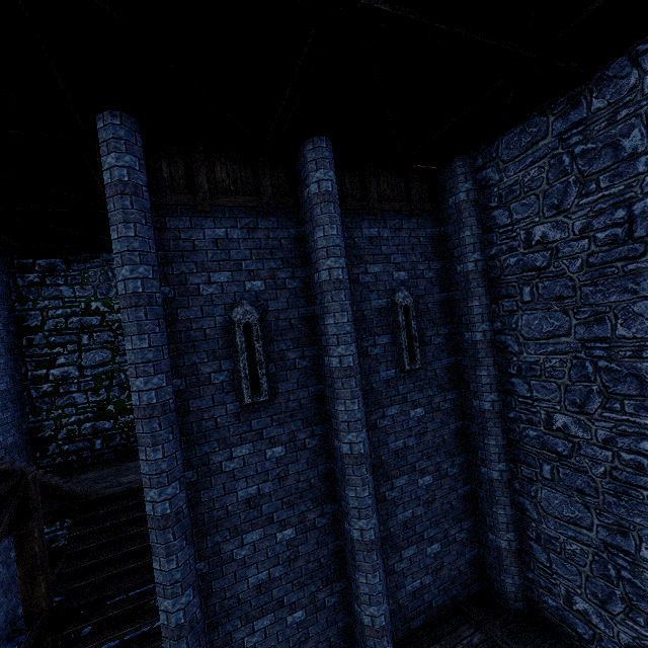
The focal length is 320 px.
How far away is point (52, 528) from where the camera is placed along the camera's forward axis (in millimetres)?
10211

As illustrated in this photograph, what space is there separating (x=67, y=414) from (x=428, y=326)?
37.7ft

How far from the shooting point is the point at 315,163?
18.1 ft

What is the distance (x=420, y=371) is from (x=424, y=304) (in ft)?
4.89

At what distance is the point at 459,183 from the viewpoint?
6.91 meters

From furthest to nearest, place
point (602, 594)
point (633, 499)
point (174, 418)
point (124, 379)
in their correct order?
point (124, 379), point (602, 594), point (633, 499), point (174, 418)

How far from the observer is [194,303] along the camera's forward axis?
5.38 m

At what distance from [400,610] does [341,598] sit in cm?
148

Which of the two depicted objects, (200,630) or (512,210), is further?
(512,210)

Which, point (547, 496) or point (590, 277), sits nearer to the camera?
point (590, 277)

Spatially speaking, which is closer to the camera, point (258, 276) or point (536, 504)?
point (258, 276)

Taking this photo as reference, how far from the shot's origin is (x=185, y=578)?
4.46m

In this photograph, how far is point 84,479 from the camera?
9492mm

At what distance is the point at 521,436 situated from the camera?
6.62m

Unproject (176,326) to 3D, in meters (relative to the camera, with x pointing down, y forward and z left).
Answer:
(0.04, 5.26, 2.39)

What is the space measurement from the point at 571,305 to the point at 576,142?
102 inches

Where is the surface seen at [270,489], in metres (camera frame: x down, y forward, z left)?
(2.94, 5.75, 0.94)

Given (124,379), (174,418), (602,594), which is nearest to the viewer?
(174,418)

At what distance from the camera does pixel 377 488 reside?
6586mm

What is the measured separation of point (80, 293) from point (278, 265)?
342 inches

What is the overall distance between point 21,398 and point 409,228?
1225 centimetres

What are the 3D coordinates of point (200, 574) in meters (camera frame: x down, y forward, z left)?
(4.06, 5.25, 1.99)

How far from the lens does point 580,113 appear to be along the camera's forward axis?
5.06 metres
